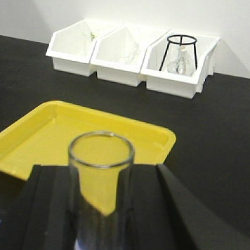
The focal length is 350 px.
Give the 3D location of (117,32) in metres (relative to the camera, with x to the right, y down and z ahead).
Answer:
(-0.023, -0.295, 1.091)

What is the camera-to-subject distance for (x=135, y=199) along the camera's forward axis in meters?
0.099

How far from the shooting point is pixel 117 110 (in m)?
0.873

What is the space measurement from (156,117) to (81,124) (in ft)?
0.599

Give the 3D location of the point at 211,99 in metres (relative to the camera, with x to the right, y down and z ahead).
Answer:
(0.228, -0.069, 0.938)

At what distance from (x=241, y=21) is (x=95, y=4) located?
0.473 metres

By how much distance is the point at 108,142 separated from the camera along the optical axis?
109mm

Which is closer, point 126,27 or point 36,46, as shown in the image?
point 126,27

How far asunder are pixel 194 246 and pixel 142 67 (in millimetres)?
885

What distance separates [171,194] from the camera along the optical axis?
0.094 metres

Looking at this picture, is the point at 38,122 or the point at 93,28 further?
the point at 93,28

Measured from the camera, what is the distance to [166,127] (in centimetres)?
81.2

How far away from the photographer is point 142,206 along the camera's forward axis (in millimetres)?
95

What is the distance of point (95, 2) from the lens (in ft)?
3.789

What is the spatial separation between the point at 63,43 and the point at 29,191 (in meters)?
1.049

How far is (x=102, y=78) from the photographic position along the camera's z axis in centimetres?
103.0

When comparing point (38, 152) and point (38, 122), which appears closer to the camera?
point (38, 152)

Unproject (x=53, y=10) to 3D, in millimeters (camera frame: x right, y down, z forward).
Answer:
(-262, -421, 1239)

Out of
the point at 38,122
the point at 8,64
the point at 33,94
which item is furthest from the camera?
the point at 8,64

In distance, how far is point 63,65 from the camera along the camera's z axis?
1.064m

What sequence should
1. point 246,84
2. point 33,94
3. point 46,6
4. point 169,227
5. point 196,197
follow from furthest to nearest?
point 46,6 → point 246,84 → point 33,94 → point 196,197 → point 169,227

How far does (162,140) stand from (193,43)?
1.119 feet

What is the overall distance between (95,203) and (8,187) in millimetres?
563
